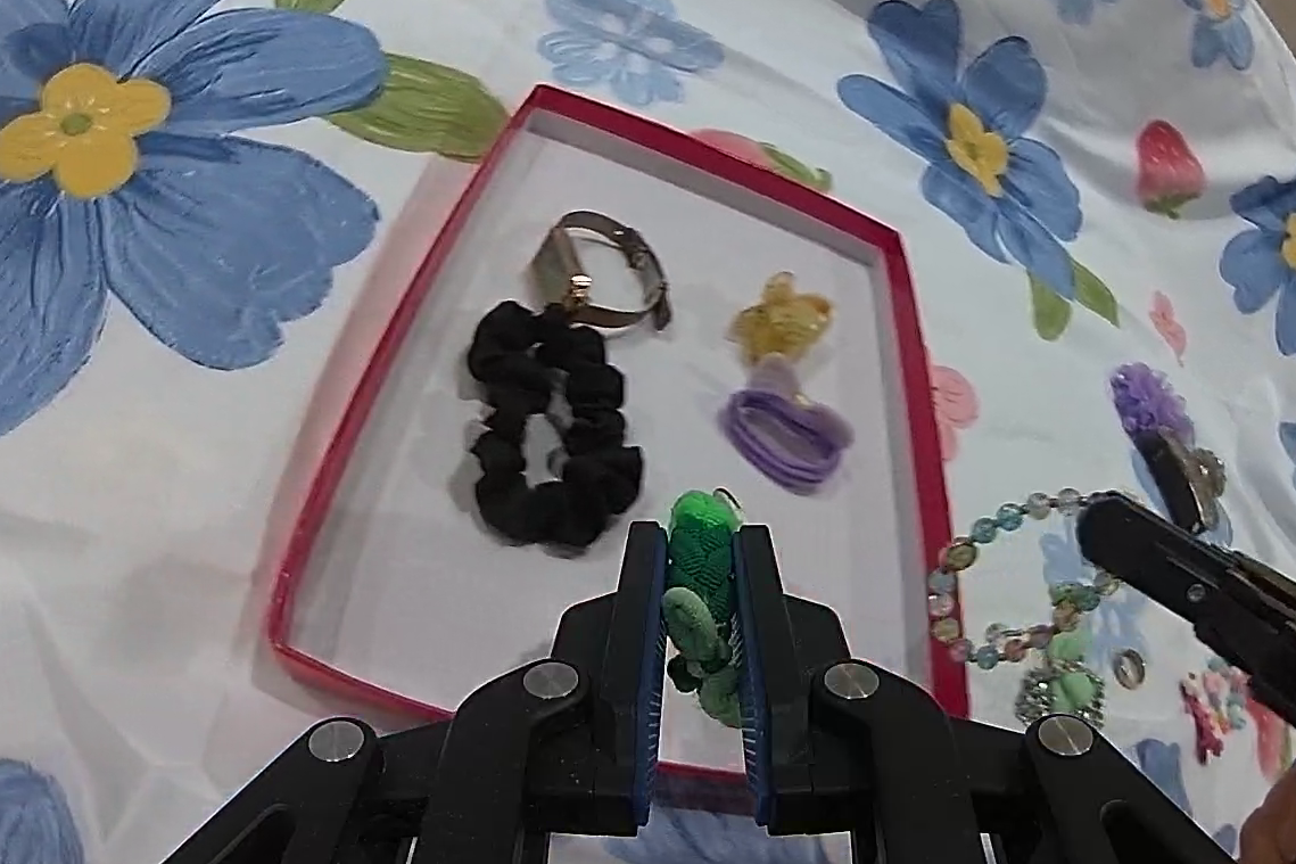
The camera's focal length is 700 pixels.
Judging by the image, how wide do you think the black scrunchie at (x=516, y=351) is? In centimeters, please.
4.8

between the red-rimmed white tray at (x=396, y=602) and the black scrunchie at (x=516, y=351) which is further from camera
black scrunchie

